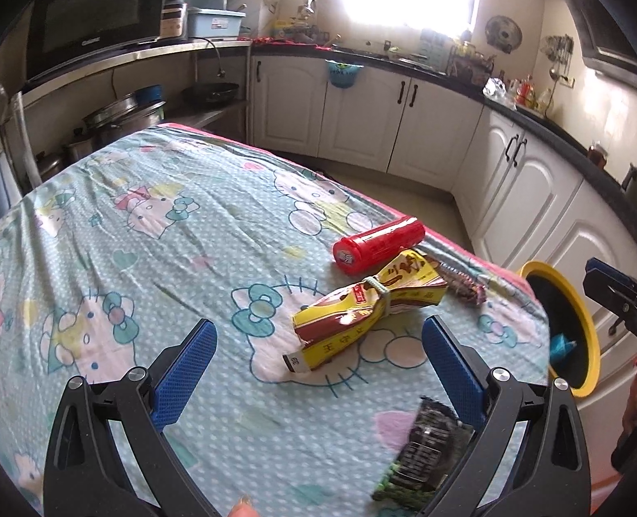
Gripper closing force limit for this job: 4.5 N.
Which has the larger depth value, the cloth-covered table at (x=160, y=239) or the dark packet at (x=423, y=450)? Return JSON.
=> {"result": "cloth-covered table"}
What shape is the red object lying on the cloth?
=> A cylinder
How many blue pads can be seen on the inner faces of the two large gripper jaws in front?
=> There are two blue pads.
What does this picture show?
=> A gripper reaches over a table with a cartoon-print cloth and a few packages on it, in a kitchen with white cabinets.
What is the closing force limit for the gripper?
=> 4.5 N
